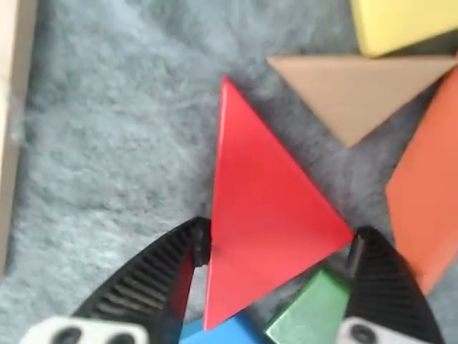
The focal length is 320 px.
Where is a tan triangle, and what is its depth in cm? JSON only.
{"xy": [358, 89], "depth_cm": 8.7}
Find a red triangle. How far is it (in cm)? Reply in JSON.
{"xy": [265, 216], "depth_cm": 10.8}
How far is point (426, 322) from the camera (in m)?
0.076
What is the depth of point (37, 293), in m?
0.135
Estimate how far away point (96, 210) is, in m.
0.117
